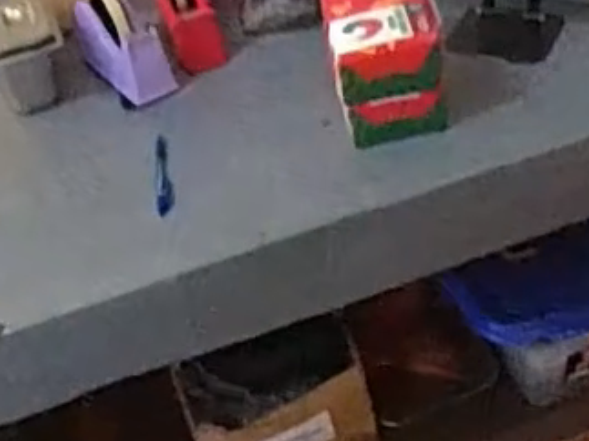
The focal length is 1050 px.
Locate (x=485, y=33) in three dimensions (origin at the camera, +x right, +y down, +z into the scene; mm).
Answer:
(243, -238, 1308)

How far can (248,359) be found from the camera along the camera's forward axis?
147.4cm

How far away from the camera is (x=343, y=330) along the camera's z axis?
1507 millimetres

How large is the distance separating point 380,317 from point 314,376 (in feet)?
0.405

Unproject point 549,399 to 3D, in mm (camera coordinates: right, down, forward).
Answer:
(389, 274, 1586)

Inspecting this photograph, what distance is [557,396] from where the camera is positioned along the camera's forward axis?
1.586m

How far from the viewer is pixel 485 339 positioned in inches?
61.06

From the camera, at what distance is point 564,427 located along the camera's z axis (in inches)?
63.18

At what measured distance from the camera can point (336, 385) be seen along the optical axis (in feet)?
5.034

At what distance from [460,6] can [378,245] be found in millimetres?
324

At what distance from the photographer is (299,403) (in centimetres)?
152.4

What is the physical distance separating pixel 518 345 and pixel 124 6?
29.48 inches

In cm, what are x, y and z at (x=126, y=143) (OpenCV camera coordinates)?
(-19.5, -9.2, 126.7)

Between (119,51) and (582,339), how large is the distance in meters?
0.801

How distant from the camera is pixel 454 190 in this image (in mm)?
1249

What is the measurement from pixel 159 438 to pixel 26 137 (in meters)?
0.490

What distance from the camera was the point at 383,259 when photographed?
126.6cm

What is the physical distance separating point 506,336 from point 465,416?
0.460ft
